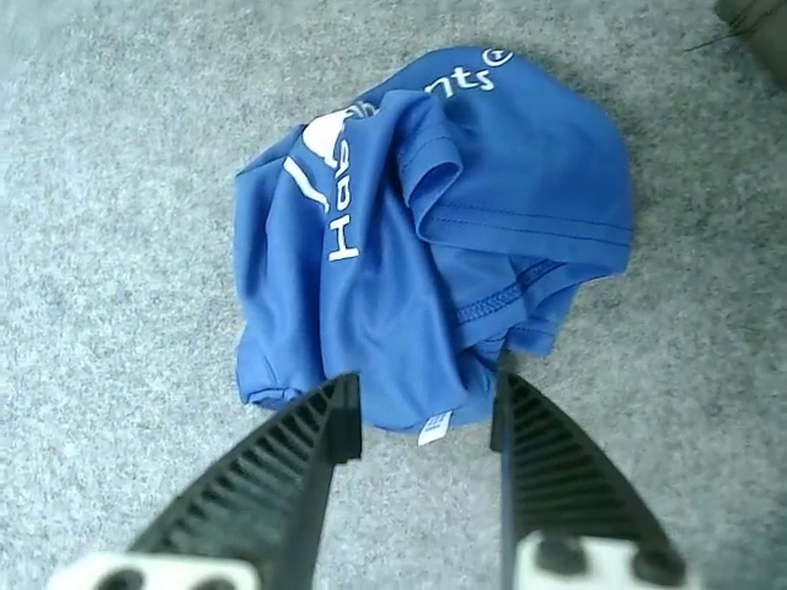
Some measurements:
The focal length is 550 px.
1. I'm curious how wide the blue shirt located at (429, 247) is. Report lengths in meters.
Approximately 0.178 meters.
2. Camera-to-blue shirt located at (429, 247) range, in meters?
Around 0.232 meters.
